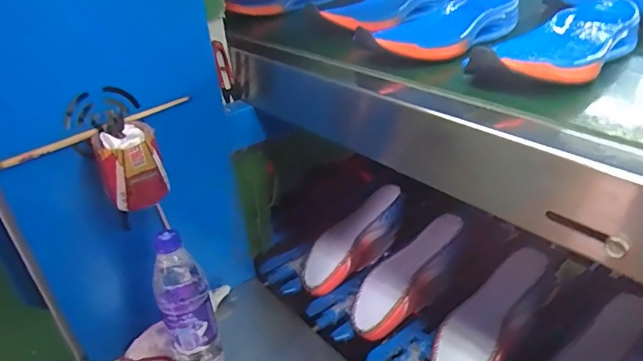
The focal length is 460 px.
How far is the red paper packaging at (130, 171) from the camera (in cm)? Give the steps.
Endpoints: (126, 123), (151, 206)
Actual size ≈ 10.4 cm
Apparent size = √((151 - 126)² + (206 - 123)²) = 87 px
Distance = focal length · actual size / apparent size = 460 · 10.4 / 87 = 55.0 cm
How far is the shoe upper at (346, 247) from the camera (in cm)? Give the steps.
Endpoints: (303, 284), (403, 203)
Actual size ≈ 23.7 cm
Apparent size = √((403 - 303)² + (284 - 203)²) = 129 px
Distance = focal length · actual size / apparent size = 460 · 23.7 / 129 = 84.5 cm
